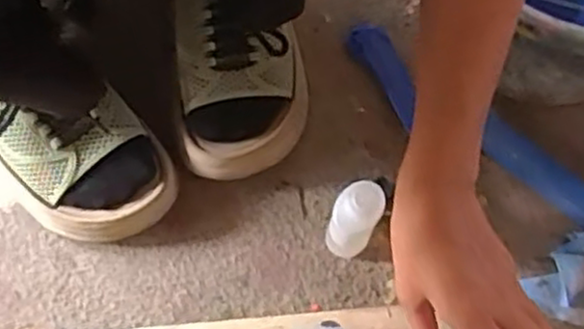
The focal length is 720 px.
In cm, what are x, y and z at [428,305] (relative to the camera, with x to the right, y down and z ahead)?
(8.0, 8.3, 42.8)

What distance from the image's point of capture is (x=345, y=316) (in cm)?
50.0

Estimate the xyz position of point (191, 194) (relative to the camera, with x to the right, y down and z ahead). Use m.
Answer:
(-0.078, 0.023, 0.560)

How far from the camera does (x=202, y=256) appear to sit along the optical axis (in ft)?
1.783

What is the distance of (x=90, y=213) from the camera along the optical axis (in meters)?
0.513

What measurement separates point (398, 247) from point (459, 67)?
0.114 m

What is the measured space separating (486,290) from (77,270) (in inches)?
11.75

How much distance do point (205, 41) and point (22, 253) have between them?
8.28 inches

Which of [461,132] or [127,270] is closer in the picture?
[461,132]

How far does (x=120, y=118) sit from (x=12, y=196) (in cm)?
11.4

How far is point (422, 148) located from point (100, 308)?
27.2 centimetres

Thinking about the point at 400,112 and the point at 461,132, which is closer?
the point at 461,132

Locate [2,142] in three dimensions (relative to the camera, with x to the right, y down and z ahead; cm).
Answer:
(-21.0, -1.6, 52.0)

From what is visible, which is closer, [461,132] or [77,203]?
[461,132]

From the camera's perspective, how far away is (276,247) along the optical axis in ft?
1.796

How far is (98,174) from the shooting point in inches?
20.44

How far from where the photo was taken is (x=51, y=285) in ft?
1.752

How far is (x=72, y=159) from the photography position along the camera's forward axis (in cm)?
51.2

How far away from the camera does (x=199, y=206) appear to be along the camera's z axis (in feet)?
1.830

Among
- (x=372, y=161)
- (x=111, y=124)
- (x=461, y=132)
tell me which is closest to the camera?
(x=461, y=132)

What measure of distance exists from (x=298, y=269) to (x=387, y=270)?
67 mm

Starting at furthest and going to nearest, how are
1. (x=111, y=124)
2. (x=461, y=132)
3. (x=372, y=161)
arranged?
(x=372, y=161) > (x=111, y=124) > (x=461, y=132)

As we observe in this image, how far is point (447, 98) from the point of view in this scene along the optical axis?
38.4cm
